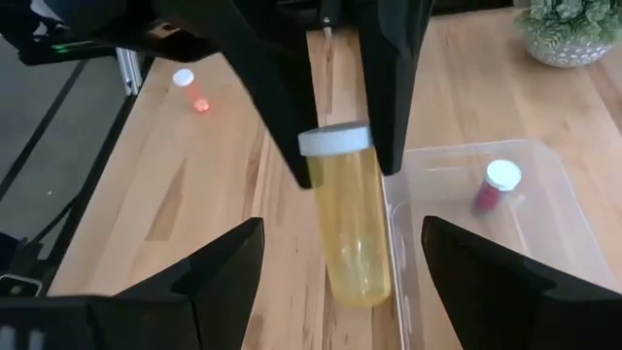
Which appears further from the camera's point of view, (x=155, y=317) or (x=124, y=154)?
(x=124, y=154)

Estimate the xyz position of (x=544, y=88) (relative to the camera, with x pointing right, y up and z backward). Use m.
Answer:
(0.272, 0.103, -0.374)

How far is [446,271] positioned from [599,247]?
29.0 centimetres

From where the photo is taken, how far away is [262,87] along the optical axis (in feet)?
0.341

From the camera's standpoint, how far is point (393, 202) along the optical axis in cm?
33.2

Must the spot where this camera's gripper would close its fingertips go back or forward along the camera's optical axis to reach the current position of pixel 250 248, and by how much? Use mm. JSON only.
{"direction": "back", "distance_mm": 21}

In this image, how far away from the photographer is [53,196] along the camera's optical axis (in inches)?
60.15

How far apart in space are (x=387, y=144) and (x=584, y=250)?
28.9 cm

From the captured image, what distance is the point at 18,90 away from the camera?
203.6 centimetres

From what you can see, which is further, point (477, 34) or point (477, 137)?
point (477, 34)

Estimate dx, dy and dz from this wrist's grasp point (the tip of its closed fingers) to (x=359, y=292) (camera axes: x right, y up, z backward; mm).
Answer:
(5, -24, -5)

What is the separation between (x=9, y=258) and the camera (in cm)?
36.3

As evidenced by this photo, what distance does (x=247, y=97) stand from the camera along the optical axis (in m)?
0.450

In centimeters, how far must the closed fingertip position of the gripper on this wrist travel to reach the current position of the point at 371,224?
0.9

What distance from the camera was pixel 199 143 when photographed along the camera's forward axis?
0.421 metres

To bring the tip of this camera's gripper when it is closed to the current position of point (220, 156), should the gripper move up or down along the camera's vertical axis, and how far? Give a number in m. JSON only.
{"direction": "up", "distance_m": 0.042}

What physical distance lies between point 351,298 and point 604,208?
31.4cm

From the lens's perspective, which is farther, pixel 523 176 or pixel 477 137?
pixel 477 137

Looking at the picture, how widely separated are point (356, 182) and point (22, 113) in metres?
2.596

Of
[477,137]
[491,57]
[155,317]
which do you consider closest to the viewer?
[155,317]

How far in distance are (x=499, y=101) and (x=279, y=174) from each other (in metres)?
0.278

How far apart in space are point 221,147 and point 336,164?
0.338 m

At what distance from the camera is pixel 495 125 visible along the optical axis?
0.360m

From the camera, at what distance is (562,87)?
1.216 ft

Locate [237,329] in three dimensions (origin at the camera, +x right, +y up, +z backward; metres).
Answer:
(-0.021, -0.040, -0.081)

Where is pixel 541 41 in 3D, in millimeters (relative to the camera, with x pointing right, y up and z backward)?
(247, 147, -344)

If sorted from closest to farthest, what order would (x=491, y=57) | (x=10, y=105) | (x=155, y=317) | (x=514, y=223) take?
(x=155, y=317) < (x=514, y=223) < (x=491, y=57) < (x=10, y=105)
